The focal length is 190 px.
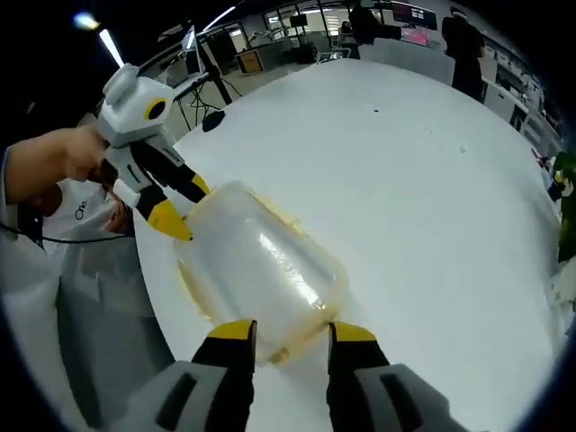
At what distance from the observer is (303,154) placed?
310mm

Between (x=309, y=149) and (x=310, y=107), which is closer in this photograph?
(x=309, y=149)

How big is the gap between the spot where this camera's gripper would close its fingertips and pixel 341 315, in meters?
0.075

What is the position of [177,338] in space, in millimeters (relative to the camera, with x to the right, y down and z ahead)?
(-158, 156, 202)

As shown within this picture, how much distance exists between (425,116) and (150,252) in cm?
66.9

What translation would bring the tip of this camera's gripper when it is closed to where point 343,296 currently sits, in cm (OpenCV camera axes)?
(4.6, 1.6, 6.0)

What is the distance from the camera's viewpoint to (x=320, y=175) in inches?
10.86

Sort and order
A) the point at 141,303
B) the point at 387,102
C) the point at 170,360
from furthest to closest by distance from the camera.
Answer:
the point at 387,102
the point at 141,303
the point at 170,360

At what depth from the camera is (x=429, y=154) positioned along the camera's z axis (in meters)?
0.248

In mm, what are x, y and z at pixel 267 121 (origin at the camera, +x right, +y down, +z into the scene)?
(-52, -259, 405)

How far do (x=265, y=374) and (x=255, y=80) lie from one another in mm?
4500

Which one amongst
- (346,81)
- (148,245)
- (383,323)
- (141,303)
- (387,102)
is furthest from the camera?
(346,81)

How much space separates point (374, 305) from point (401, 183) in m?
0.176

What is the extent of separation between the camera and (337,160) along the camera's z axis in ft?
0.931

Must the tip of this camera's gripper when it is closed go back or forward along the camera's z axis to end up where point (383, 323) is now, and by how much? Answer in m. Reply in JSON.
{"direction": "forward", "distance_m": 0.034}

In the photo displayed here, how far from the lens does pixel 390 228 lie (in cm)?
21.0

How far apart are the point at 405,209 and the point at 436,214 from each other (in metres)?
0.048

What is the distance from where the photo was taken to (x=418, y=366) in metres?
0.125

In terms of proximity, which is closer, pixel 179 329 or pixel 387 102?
pixel 179 329

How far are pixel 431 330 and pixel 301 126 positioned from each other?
1.359ft

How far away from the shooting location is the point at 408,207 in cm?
21.6

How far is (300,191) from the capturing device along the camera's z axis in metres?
0.271

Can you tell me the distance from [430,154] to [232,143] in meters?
0.412

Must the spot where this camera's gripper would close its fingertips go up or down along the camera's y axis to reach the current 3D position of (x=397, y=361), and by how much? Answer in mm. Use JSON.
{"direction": "down", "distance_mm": 81}

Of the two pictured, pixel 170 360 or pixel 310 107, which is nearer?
pixel 170 360

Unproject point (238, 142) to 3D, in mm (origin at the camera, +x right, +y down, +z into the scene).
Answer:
(-113, -195, 385)

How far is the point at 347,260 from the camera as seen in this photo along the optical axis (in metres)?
0.206
